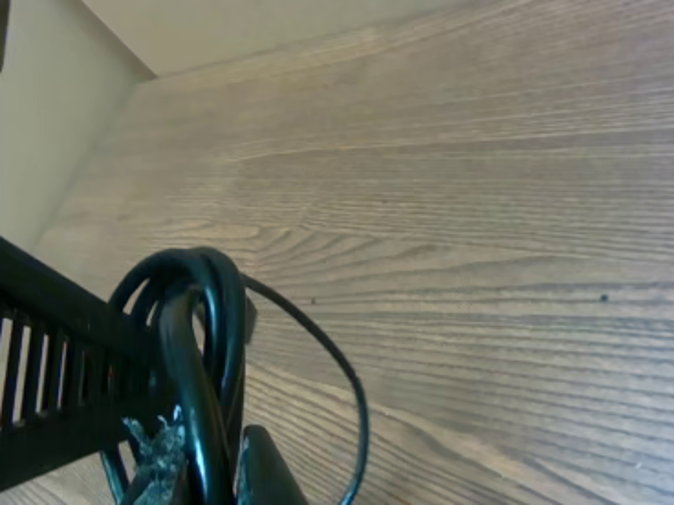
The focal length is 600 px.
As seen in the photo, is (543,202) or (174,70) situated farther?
(174,70)

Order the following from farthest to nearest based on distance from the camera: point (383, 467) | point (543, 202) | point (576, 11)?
point (576, 11)
point (543, 202)
point (383, 467)

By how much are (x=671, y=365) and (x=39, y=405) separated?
0.303m

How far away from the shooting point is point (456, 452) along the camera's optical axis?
355 millimetres

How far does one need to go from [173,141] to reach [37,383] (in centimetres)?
67.8

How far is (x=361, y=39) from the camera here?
2.079 ft

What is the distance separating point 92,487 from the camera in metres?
0.500

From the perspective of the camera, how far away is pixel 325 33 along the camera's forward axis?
0.680 meters

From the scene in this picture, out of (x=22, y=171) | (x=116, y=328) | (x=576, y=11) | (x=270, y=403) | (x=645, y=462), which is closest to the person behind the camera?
(x=116, y=328)

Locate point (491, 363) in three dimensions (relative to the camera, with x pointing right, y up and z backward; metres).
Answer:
(0.089, -0.065, -0.373)

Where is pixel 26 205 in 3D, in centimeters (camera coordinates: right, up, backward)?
(-47.2, 7.1, -84.0)

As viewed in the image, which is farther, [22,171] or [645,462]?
[22,171]

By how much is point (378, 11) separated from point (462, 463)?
456 millimetres

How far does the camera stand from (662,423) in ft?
1.030

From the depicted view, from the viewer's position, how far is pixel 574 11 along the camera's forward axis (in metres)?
0.487

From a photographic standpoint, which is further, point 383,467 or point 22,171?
point 22,171

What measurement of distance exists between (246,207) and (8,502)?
0.383 m

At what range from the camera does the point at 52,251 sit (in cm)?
80.2

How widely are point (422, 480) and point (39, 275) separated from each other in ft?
0.938

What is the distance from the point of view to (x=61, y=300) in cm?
13.0

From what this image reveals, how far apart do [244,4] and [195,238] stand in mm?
292

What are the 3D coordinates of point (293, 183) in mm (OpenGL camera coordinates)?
(-43, 66, -568)

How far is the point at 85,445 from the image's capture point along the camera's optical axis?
12.7 cm
